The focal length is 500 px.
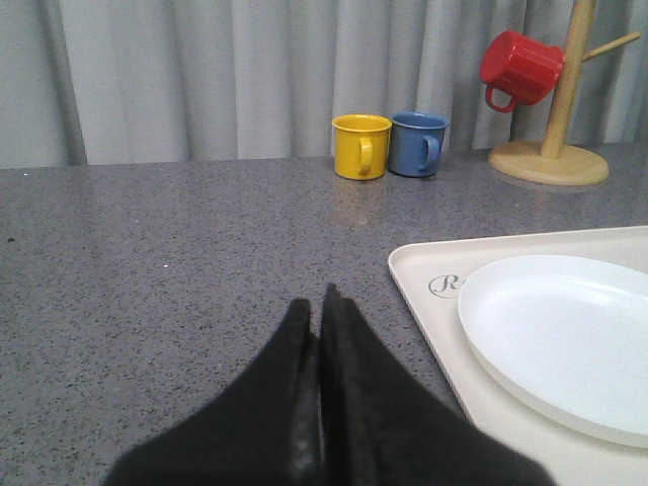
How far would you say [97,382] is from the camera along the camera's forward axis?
1.035 feet

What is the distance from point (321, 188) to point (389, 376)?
53.1cm

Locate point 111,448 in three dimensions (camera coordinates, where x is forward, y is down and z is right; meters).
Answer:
(0.272, 0.124, -0.116)

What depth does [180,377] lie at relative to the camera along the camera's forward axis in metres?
0.320

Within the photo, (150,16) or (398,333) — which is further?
(150,16)

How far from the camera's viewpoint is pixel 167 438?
6.3 centimetres

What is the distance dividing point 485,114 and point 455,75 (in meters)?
0.078

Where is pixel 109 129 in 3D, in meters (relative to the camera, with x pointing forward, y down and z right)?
(0.661, -0.121, -0.284)

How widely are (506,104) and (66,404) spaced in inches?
23.87

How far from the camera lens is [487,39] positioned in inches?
27.63

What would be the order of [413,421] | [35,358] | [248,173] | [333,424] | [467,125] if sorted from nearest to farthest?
[413,421] → [333,424] → [35,358] → [248,173] → [467,125]

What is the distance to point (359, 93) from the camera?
69.0cm

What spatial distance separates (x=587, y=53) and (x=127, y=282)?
0.599 m

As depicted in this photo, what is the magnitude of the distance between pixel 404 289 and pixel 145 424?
0.207 metres

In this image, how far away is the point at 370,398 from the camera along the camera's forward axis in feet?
0.245

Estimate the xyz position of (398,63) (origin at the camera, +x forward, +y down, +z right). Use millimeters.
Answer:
(694, -219, 102)

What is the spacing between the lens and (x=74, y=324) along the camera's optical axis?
36.7cm

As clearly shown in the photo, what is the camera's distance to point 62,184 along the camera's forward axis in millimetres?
609

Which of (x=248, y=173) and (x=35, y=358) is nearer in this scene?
(x=35, y=358)

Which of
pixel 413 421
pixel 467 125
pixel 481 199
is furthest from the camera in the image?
pixel 467 125

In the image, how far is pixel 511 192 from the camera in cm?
60.1

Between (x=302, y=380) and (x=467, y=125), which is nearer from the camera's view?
(x=302, y=380)

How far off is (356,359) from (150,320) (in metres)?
0.319
